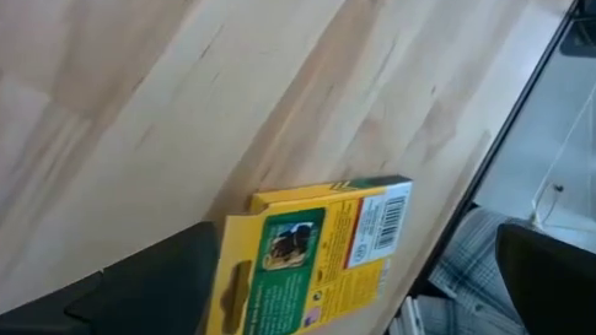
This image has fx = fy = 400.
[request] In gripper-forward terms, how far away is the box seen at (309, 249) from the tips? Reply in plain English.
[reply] Something like 5.3 cm.
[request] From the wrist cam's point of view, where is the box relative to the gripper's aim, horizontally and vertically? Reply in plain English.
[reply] It needs 1.6 cm left and 3.6 cm down.
